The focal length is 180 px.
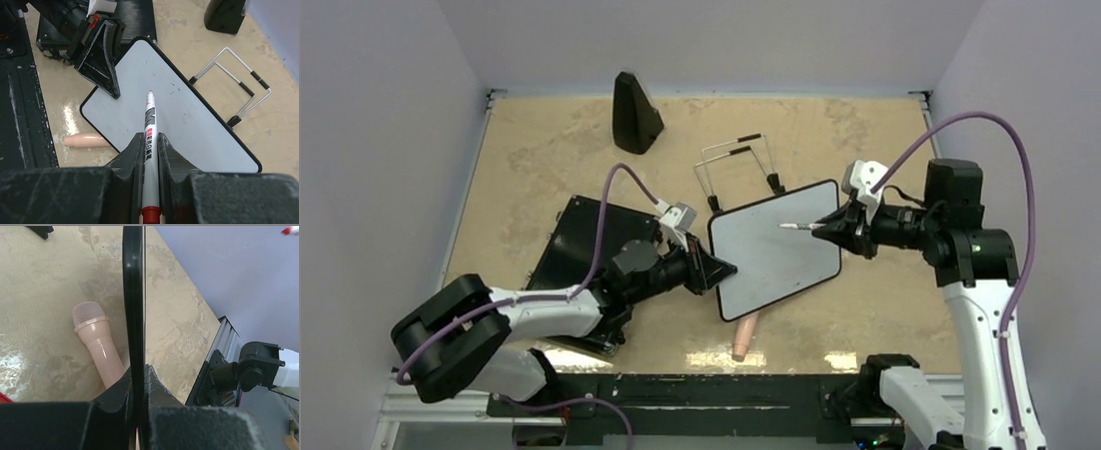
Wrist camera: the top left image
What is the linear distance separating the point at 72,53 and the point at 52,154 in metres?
0.247

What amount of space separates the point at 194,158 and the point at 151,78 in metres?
0.153

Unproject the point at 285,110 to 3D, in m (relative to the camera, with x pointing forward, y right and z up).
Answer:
(0.522, 0.380, 0.013)

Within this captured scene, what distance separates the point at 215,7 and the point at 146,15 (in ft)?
0.683

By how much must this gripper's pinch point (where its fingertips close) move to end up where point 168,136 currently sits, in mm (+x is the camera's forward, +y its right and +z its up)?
(166, 28, -18)

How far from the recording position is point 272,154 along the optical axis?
0.472m

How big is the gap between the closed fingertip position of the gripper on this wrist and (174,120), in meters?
0.159

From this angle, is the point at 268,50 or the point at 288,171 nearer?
the point at 288,171

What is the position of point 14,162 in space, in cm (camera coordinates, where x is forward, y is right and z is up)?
(38.7, -29.8, -10.2)

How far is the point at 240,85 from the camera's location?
20.69 inches

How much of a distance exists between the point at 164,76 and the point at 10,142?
0.372 meters

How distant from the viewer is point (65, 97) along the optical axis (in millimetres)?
456

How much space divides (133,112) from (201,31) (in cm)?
41.4

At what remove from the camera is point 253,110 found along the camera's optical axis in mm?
508

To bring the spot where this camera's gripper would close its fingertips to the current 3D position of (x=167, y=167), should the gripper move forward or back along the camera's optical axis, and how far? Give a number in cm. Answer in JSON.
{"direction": "back", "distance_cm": 6.7}

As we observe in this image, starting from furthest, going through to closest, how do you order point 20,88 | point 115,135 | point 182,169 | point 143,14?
point 143,14
point 20,88
point 115,135
point 182,169

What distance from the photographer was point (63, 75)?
475 millimetres

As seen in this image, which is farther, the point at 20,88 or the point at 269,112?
the point at 269,112

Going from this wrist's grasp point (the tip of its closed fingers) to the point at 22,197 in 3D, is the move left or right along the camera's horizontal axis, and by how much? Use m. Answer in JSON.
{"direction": "left", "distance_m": 0.021}

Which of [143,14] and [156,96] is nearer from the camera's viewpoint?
[156,96]

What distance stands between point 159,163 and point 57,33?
1.556 ft

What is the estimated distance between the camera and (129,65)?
0.291 m

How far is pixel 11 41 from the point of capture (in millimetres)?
475

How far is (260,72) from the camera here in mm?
555

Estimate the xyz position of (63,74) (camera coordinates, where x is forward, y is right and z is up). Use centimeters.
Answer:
(47.6, -23.6, 10.7)

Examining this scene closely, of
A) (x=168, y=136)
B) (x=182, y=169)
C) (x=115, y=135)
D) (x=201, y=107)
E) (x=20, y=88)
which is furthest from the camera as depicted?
(x=20, y=88)

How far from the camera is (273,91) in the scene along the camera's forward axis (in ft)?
1.766
